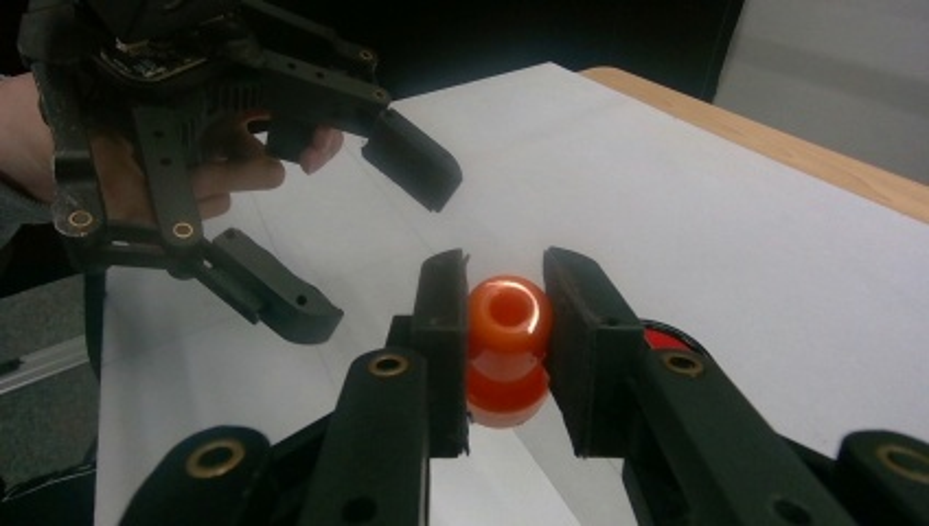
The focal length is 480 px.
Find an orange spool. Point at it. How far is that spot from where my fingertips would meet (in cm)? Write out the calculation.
Where the fingertips would meet: pixel (501, 290), depth ≈ 11.2 cm
Orange spool: pixel (507, 303), depth ≈ 9.3 cm
Ahead = object depth - fingertip depth = 9.3 - 11.2 = -1.9 cm
Right of the fingertips ≈ 0.0 cm
Down from the fingertips ≈ 0.2 cm
Total distance = √(ahead² + right² + down²) = √((-1.9)² + 0.0² + 0.2²) = 1.9 cm
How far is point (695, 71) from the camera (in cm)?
131.2
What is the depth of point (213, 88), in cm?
15.7
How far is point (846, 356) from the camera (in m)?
0.245
